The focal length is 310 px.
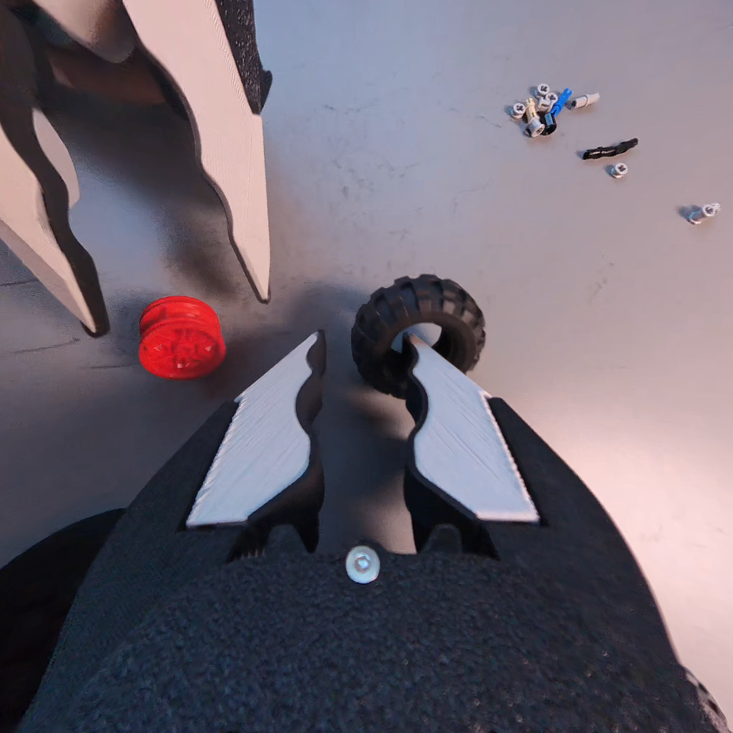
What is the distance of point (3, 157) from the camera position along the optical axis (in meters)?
0.09

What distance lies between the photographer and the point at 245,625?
0.04 m

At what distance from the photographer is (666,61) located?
198 mm

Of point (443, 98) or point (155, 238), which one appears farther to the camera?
point (443, 98)

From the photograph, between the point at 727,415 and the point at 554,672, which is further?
the point at 727,415

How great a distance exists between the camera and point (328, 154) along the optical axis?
0.582 feet

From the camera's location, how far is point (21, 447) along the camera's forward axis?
0.470 ft

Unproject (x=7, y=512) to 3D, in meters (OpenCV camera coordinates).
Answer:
(-0.161, 0.066, 0.138)

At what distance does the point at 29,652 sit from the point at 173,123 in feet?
0.83

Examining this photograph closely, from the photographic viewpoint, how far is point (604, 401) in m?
0.16

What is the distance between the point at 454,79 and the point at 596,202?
0.11 m

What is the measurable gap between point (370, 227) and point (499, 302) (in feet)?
0.27

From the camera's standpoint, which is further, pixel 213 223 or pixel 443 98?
pixel 443 98

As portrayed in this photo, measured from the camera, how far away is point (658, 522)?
0.15 m

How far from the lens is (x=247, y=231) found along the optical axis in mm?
117

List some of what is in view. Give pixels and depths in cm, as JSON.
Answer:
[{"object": "hub", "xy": [180, 337], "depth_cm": 12.3}, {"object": "tyre", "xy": [380, 313], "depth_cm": 11.8}]

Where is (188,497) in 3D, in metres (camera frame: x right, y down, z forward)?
(-0.038, 0.028, 0.066)

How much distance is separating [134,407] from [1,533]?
75 mm
